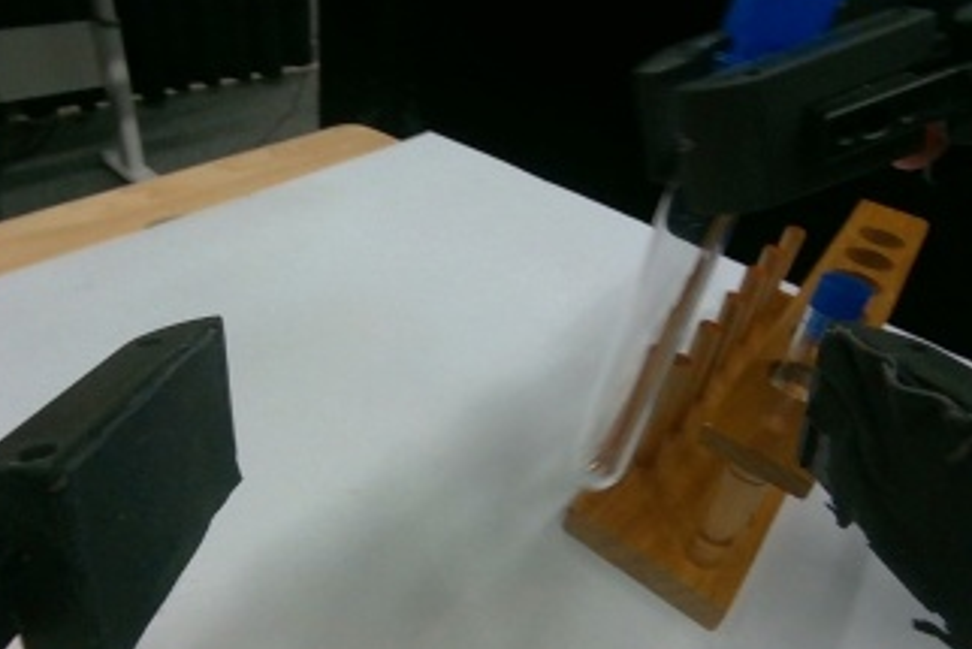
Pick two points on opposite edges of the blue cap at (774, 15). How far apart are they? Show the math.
Physical size ~ 1.7 cm
Opposite edges: (729, 12), (831, 19)
Size in pixels = sqrt((831 - 729)**2 + (19 - 12)**2) = 102 px
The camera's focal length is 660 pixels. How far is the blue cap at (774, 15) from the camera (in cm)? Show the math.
Distance from the camera = focal length * physical size / size in pixels = 660 * 1.7 / 102 = 11.0 cm
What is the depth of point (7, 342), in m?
0.321
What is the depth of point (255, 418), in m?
0.301
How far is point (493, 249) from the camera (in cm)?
44.5
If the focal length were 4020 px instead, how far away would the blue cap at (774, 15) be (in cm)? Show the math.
Distance from the camera = focal length * physical size / size in pixels = 4020 * 1.7 / 102 = 67.0 cm
